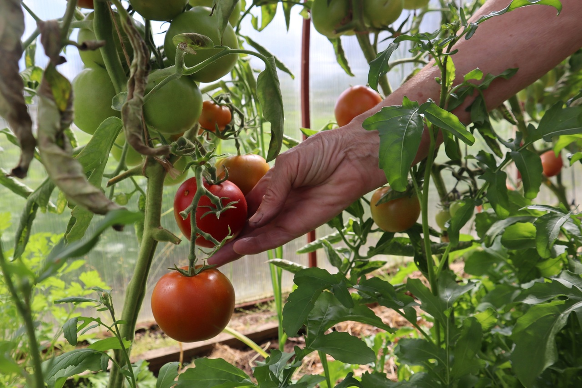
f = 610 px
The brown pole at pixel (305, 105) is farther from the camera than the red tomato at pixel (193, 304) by 67 centimetres.
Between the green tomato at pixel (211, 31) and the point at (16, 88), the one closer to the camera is the point at (16, 88).
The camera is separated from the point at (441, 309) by 57 centimetres.
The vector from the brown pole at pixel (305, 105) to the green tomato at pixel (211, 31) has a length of 71 centimetres.
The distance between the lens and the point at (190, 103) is 50 centimetres.
